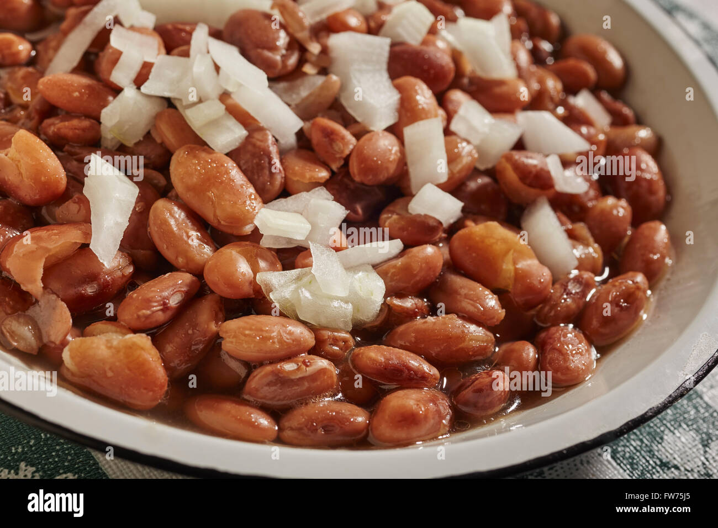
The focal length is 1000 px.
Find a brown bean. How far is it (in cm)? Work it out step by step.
Pixel: (442, 339)
Endpoints: (386, 334), (492, 343)
Span in pixels = sqrt((492 - 386)^2 + (343 - 334)^2) = 106 px
Physical span: about 1.6 cm
Distance = focal length * physical span / span in pixels = 1000 * 1.6 / 106 = 15.1 cm
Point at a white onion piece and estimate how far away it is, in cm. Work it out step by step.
Pixel: (108, 207)
Endpoints: (107, 162), (108, 265)
Span in pixels = sqrt((108 - 107)^2 + (265 - 162)^2) = 103 px
Physical span: about 1.6 cm
Distance = focal length * physical span / span in pixels = 1000 * 1.6 / 103 = 15.5 cm
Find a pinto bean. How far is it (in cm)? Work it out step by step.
Pixel: (157, 300)
Endpoints: (119, 321), (198, 279)
Span in pixels = sqrt((198 - 119)^2 + (321 - 279)^2) = 89 px
Physical span: about 1.3 cm
Distance = focal length * physical span / span in pixels = 1000 * 1.3 / 89 = 14.6 cm
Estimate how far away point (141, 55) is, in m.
0.17
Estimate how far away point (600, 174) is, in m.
0.19
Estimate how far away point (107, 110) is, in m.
0.16
